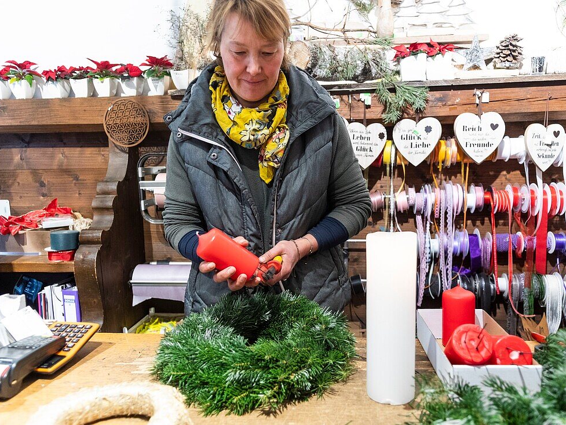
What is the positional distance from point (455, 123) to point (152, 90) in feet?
4.99

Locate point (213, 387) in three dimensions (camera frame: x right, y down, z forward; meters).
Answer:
(-0.12, 0.30, 0.76)

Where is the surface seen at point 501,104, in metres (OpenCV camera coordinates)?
(1.03, -0.51, 2.09)

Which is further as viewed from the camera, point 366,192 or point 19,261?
point 19,261

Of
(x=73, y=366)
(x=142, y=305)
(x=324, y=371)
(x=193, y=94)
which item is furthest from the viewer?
(x=142, y=305)

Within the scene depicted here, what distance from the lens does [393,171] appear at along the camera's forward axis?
2.45m

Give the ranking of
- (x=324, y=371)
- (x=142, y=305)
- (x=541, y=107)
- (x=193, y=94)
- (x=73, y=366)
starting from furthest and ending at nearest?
(x=142, y=305)
(x=541, y=107)
(x=193, y=94)
(x=73, y=366)
(x=324, y=371)

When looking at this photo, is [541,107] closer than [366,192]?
No

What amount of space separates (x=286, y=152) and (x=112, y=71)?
58.1 inches

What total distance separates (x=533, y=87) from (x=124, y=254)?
2172 millimetres

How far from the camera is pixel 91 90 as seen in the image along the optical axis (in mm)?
2356

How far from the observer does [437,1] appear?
7.62 feet

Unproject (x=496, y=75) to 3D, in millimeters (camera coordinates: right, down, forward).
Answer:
(1002, -645, 2071)

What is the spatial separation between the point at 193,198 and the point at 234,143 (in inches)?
8.1

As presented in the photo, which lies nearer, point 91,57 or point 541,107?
point 541,107

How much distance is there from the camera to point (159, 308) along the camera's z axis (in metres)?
2.69

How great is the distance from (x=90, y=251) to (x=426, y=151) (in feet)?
5.47

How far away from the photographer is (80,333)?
104 cm

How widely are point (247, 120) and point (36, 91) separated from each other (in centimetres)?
175

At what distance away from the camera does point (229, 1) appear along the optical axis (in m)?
1.14

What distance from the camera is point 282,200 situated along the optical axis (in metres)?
1.28

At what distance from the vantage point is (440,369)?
780 millimetres

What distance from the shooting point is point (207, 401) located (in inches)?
29.7
